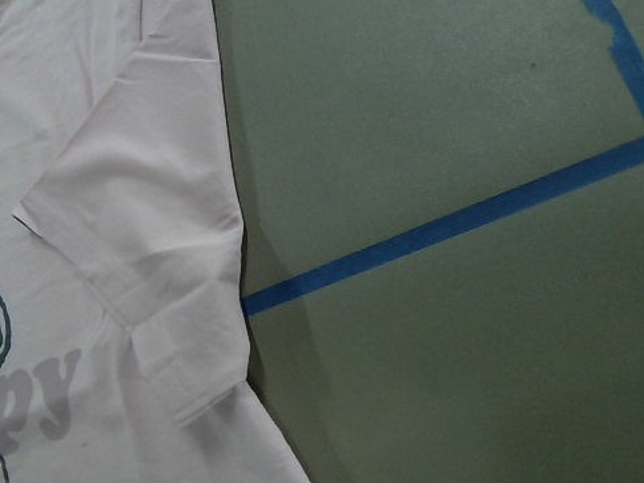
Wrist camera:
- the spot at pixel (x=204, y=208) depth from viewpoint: 30.9 cm
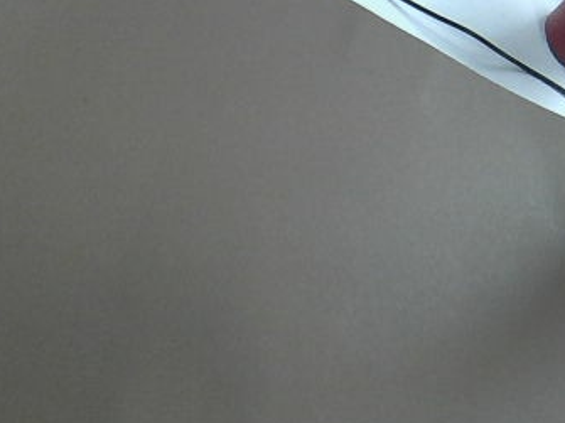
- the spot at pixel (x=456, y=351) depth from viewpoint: 29.8 cm
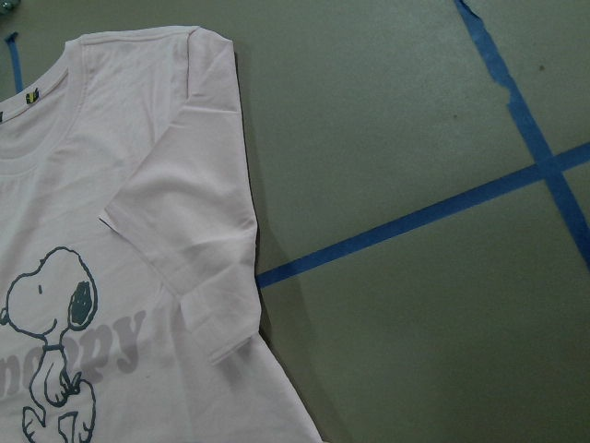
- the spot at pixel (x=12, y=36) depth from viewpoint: 45.6 cm
